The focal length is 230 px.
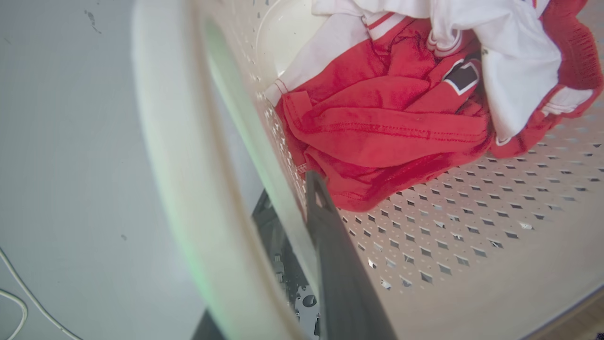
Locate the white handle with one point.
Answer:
(175,156)

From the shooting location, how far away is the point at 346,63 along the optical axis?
0.206 metres

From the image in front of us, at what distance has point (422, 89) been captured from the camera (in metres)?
0.183

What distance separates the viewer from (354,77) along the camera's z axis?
20.6cm

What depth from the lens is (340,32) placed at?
202 mm
